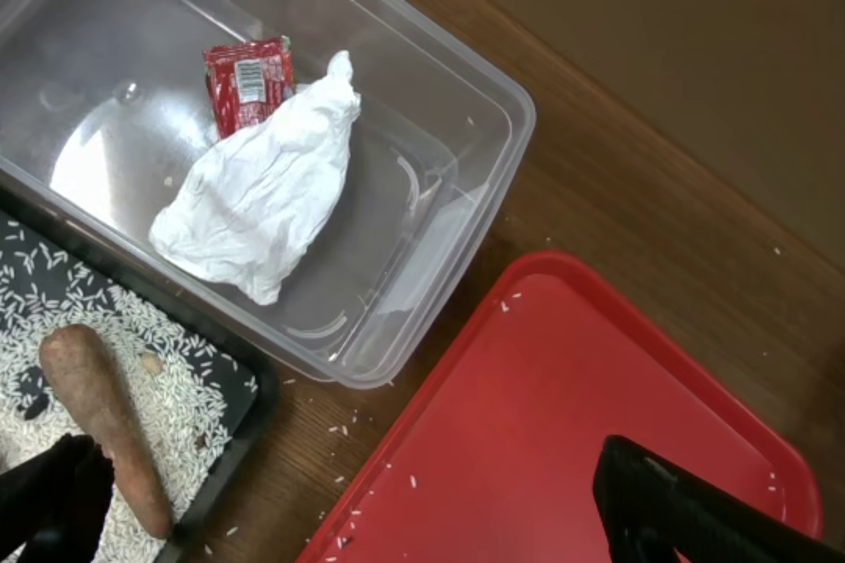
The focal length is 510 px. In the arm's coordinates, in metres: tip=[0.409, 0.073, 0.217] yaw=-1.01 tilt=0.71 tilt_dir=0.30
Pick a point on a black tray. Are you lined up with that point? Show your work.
Black tray: at (243, 410)
Spot straight below the gripper: (271, 417)
Error right in the picture ≈ -0.017 m
Error up in the picture ≈ 0.003 m
Picture right, in the arm's axes = (cos(yaw), sin(yaw)) = (cos(-1.01), sin(-1.01)) = (0.532, -0.847)
Picture up, in the arm's axes = (-sin(yaw), cos(yaw)) = (0.847, 0.532)
Move = error right * picture right + error up * picture up = -0.017 * (0.532, -0.847) + 0.003 * (0.847, 0.532) = (-0.007, 0.016) m
Target = tip + move = (0.409, 0.073) + (-0.007, 0.016) = (0.402, 0.089) m
Length of the move = sqrt((-0.007)^2 + 0.016^2) = 0.017 m
Lined up (within 0.02 m)? 0.017 < 0.02, so yes
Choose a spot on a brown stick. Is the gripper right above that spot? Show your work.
Brown stick: at (102, 415)
Spot straight below the gripper: (271, 417)
Error right in the picture ≈ -0.090 m
Error up in the picture ≈ 0.002 m
Picture right, in the arm's axes = (cos(yaw), sin(yaw)) = (cos(-1.01), sin(-1.01)) = (0.532, -0.847)
Picture up, in the arm's axes = (-sin(yaw), cos(yaw)) = (0.847, 0.532)
Move = error right * picture right + error up * picture up = -0.090 * (0.532, -0.847) + 0.002 * (0.847, 0.532) = (-0.046, 0.077) m
Target = tip + move = (0.409, 0.073) + (-0.046, 0.077) = (0.363, 0.150) m
Length of the move = sqrt((-0.046)^2 + 0.077^2) = 0.090 m
Lined up (within 0.02 m)? 0.090 >= 0.02, so no
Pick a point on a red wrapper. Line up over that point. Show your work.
Red wrapper: at (248, 86)
Spot straight below the gripper: (271, 417)
Error right in the picture ≈ -0.025 m
Error up in the picture ≈ 0.200 m
Picture right, in the arm's axes = (cos(yaw), sin(yaw)) = (cos(-1.01), sin(-1.01)) = (0.532, -0.847)
Picture up, in the arm's axes = (-sin(yaw), cos(yaw)) = (0.847, 0.532)
Move = error right * picture right + error up * picture up = -0.025 * (0.532, -0.847) + 0.200 * (0.847, 0.532) = (0.156, 0.128) m
Target = tip + move = (0.409, 0.073) + (0.156, 0.128) = (0.565, 0.201) m
Length of the move = sqrt(0.156^2 + 0.128^2) = 0.202 m
Lined up already (within 0.02 m)? 0.202 >= 0.02, so no
